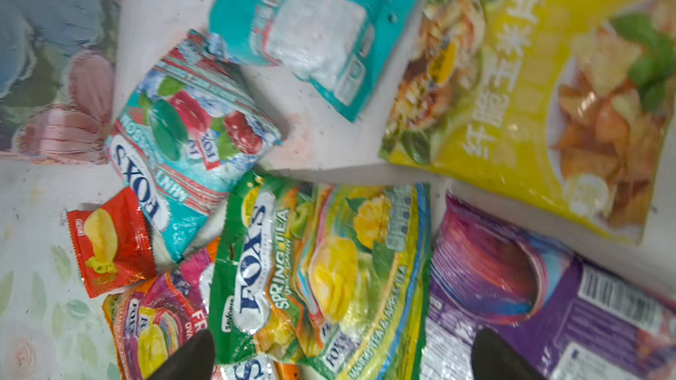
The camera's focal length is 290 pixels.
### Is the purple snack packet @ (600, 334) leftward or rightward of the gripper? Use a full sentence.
Horizontally, the purple snack packet @ (600, 334) is offset from the gripper to the right.

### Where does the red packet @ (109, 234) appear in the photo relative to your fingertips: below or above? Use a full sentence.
The red packet @ (109, 234) appears above the fingertips in the photo.

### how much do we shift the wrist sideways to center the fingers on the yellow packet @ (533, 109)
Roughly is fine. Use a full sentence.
The arm's lateral step to align the jaws with the yellow packet @ (533, 109) is 102 millimeters right.

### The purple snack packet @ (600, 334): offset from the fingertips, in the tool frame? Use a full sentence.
The hand-frame displacement from the fingertips to the purple snack packet @ (600, 334) is 128 millimeters right, 44 millimeters down and 36 millimeters forward.

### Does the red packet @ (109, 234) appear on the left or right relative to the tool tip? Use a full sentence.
The side of the gripper that the red packet @ (109, 234) is on is the left.

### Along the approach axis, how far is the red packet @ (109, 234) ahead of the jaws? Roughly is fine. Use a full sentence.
The gripper's remaining advance to be level with the red packet @ (109, 234) is 146 millimeters.

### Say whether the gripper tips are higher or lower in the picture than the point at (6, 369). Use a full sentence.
In the picture, the gripper tips appear higher than the point at (6, 369).

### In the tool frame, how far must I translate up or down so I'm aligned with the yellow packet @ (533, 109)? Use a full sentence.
The TCP, moving up or down in the tool frame to center on the yellow packet @ (533, 109), needs to go 46 millimeters up.

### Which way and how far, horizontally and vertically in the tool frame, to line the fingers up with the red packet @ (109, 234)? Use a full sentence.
The alignment correction needed for the red packet @ (109, 234) in the end effector's frame is 210 millimeters left and 72 millimeters down.

